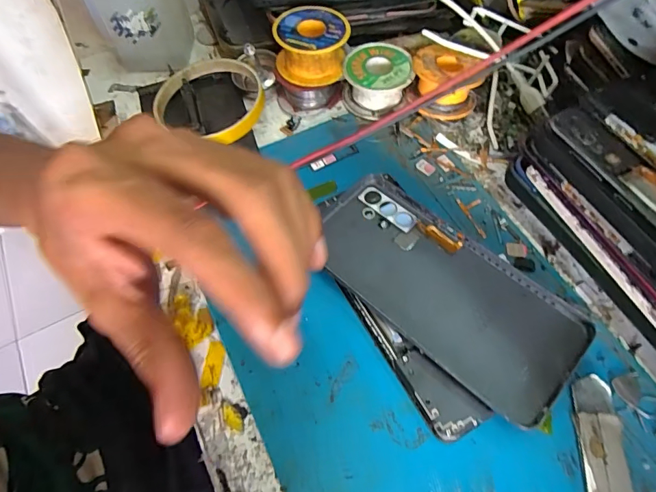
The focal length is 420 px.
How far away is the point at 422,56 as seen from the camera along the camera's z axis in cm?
31.7

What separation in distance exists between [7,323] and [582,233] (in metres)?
1.770

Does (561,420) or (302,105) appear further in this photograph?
(302,105)

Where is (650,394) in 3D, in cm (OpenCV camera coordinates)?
(17.3, 8.0, 22.7)

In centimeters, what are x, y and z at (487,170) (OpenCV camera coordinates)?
(11.4, -5.4, 30.4)

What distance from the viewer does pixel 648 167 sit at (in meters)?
0.214

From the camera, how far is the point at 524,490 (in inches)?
8.17

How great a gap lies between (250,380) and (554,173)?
0.207 meters

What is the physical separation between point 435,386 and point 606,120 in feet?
0.553

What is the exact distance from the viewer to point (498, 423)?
220 mm

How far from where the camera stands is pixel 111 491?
380 millimetres

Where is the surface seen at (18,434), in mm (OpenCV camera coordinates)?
(-270, 164, 370)

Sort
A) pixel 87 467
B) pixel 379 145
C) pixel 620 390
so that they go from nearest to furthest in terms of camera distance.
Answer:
pixel 620 390
pixel 379 145
pixel 87 467

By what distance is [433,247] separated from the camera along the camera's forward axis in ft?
0.861

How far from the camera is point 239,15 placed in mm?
378

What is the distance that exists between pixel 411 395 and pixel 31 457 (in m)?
0.334

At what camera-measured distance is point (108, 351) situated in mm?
515

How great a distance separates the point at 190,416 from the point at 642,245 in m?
0.216

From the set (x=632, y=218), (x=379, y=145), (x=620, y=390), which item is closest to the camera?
(x=632, y=218)

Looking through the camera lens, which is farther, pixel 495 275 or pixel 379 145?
pixel 379 145

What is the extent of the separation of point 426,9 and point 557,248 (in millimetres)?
227

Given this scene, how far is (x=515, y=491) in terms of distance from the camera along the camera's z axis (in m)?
0.208

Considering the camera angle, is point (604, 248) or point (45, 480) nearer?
point (604, 248)
